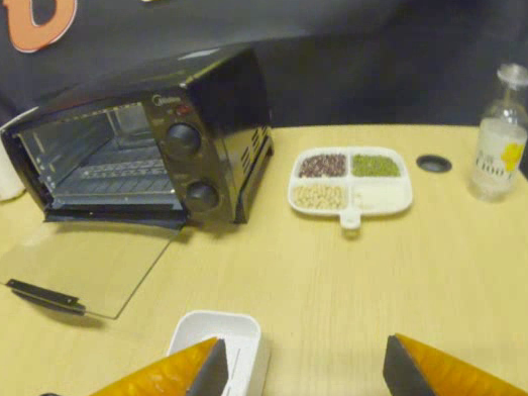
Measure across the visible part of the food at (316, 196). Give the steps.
True size ~ 6.6 cm
Edges: (293, 196), (345, 196)
Size in the image = 345 - 293 = 52 px
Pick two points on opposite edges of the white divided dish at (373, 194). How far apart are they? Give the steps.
True size ~ 16.0 cm
Edges: (288, 188), (411, 188)
Size in the image = 411 - 288 = 123 px
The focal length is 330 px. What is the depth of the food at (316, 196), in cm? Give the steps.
Depth = focal length * true size / size in the image = 330 * 6.6 / 52 = 41.9 cm
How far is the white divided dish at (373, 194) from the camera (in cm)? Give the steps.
Depth = focal length * true size / size in the image = 330 * 16.0 / 123 = 42.9 cm
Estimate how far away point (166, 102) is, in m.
0.264
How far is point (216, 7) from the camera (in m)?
0.514
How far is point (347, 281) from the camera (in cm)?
31.2
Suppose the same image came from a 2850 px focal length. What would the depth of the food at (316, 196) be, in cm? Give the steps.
Depth = focal length * true size / size in the image = 2850 * 6.6 / 52 = 361.7 cm
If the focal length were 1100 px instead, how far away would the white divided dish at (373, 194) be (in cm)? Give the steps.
Depth = focal length * true size / size in the image = 1100 * 16.0 / 123 = 143.1 cm
